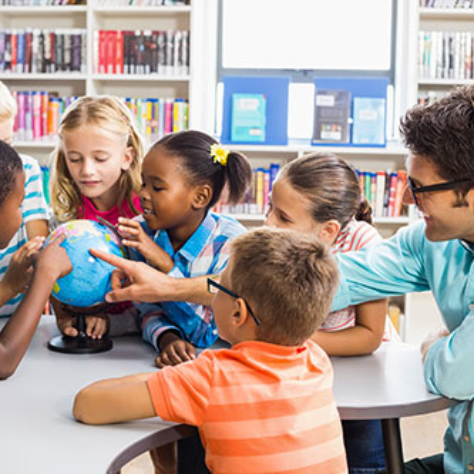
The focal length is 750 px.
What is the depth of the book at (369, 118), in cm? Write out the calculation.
Edges: (369, 97), (369, 146)
Real size ≈ 33.5 cm
Size in the image = 146 - 97 = 49 px
Distance from the camera = focal length · real size / size in the image = 750 · 33.5 / 49 = 512.8 cm
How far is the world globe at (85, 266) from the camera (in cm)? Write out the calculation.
Edges: (87, 219), (87, 307)
Real size ≈ 20.5 cm
Size in the image = 307 - 219 = 88 px
Distance from the camera = focal length · real size / size in the image = 750 · 20.5 / 88 = 174.7 cm
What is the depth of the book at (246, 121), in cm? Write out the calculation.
Edges: (248, 93), (248, 143)
Real size ≈ 33.9 cm
Size in the image = 143 - 93 = 50 px
Distance from the camera = focal length · real size / size in the image = 750 · 33.9 / 50 = 508.5 cm
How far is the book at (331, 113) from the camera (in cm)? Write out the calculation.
Edges: (331, 90), (331, 144)
Real size ≈ 37.1 cm
Size in the image = 144 - 90 = 54 px
Distance from the camera = focal length · real size / size in the image = 750 · 37.1 / 54 = 515.3 cm
